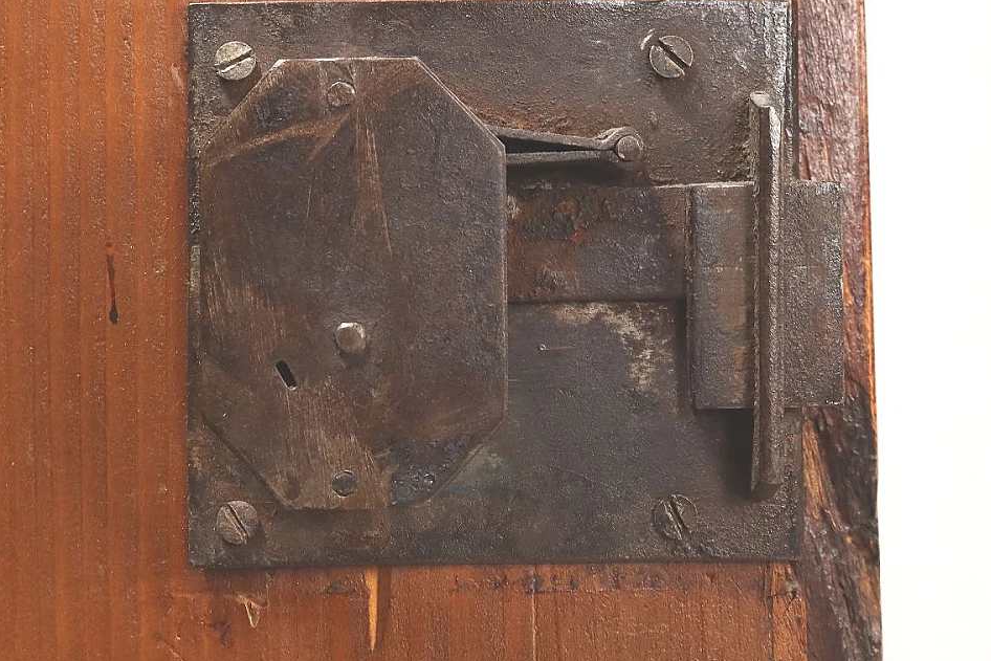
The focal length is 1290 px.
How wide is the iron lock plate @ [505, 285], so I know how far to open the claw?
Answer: Roughly 117 mm.
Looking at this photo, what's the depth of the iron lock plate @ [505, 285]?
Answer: Roughly 223 mm.
